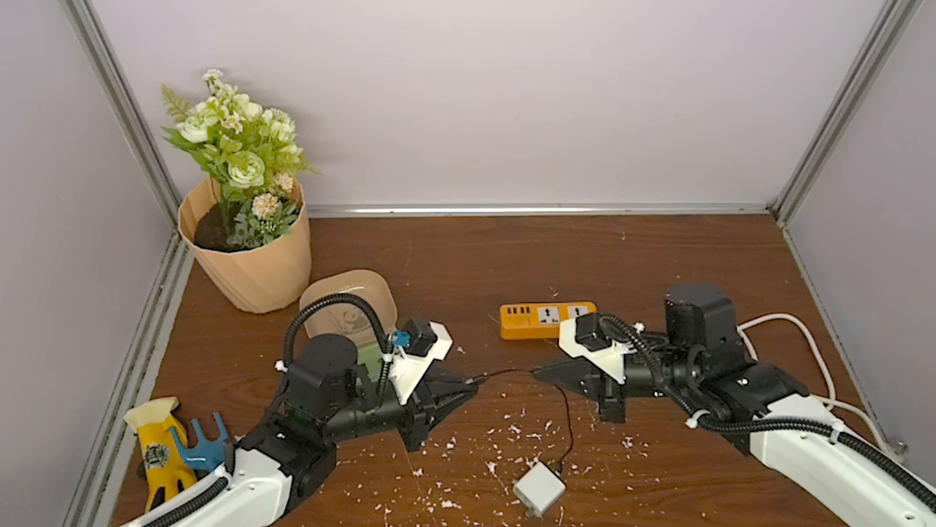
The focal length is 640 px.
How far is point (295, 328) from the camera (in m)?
0.604
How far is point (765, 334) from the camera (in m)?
1.052
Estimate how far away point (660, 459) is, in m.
0.917
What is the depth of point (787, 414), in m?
0.560
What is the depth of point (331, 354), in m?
0.645
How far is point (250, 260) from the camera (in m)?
0.953
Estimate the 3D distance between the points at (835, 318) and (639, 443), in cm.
47.9
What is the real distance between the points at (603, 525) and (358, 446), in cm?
36.0
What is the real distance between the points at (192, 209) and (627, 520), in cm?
80.9
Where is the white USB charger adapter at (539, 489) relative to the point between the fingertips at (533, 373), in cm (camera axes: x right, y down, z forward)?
2.4, 17.6, 11.3
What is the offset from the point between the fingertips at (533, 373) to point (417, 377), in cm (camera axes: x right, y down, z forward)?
-13.5, -0.7, -6.4
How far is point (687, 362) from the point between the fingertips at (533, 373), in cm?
18.4
